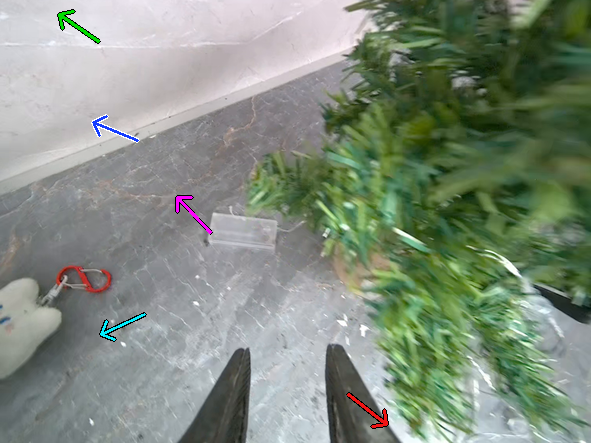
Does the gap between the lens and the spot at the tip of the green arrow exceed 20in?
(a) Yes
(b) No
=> (b)
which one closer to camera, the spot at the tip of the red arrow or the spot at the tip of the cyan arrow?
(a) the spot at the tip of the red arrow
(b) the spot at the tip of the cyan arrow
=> (a)
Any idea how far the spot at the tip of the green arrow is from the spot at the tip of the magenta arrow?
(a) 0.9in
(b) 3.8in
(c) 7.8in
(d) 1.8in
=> (c)
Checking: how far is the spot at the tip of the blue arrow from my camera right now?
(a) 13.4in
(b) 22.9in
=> (a)
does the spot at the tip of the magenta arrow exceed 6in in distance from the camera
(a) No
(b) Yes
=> (b)
